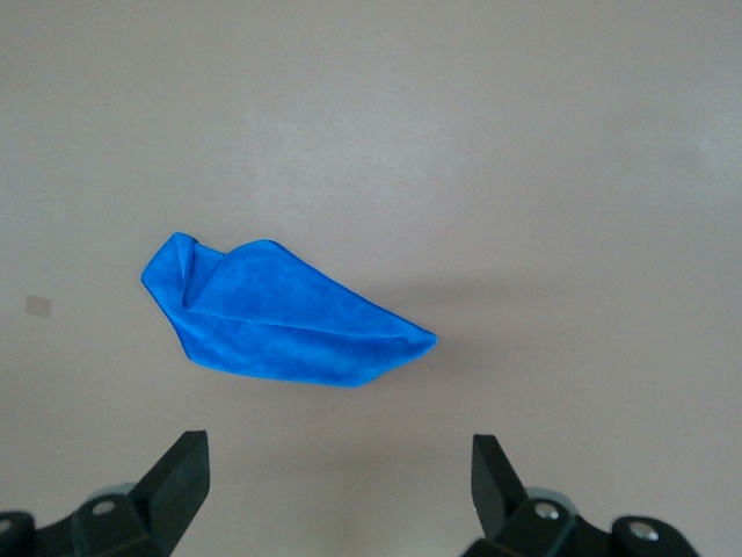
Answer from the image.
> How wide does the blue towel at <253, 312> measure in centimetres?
15.7cm
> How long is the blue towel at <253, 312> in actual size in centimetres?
32.4cm
